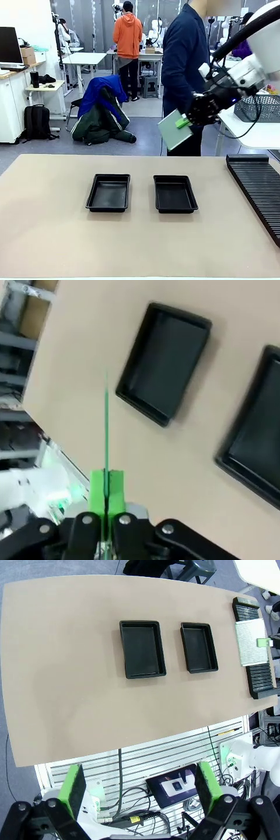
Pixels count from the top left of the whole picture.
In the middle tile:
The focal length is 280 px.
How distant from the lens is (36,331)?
1742mm

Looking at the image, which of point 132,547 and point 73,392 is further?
point 73,392

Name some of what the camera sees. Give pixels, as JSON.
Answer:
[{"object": "BCB", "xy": [106, 420]}]

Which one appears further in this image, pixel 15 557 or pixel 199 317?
pixel 199 317

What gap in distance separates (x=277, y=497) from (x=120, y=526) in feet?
1.072

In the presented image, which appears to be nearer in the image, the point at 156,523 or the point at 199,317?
the point at 199,317

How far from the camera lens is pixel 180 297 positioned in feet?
1.565

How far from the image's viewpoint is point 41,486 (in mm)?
792

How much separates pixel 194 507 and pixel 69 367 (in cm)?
44.1

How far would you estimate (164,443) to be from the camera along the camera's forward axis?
49.8 cm

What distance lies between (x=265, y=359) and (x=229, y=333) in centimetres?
8.8

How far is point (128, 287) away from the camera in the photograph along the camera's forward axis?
554mm

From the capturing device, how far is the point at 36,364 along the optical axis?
2.547ft

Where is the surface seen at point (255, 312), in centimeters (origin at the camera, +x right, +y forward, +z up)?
(18.6, 39.3, 16.5)

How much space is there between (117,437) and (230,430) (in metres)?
0.250

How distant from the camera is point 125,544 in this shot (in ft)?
0.302

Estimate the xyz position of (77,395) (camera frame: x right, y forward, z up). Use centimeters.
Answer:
(-14.7, 64.9, 5.8)

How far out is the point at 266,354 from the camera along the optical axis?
0.359 m
